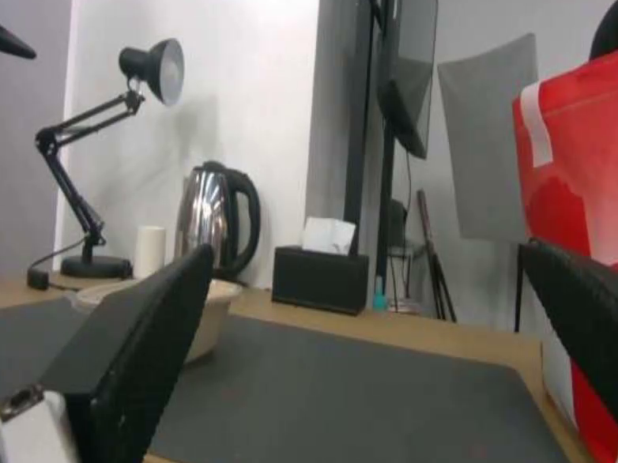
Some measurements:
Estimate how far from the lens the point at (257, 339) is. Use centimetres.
About 59.4 centimetres
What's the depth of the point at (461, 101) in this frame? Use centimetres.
About 167.9 centimetres
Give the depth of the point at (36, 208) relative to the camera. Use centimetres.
About 118.9 centimetres
